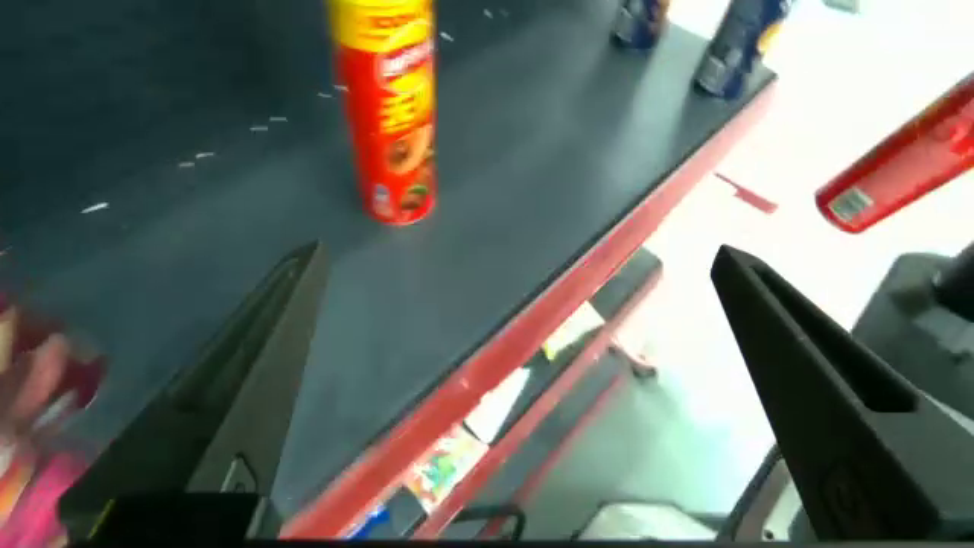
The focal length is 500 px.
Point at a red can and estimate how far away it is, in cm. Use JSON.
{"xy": [384, 32], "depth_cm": 31.1}
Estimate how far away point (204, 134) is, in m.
0.437
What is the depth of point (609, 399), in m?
1.336
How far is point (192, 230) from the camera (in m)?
0.442
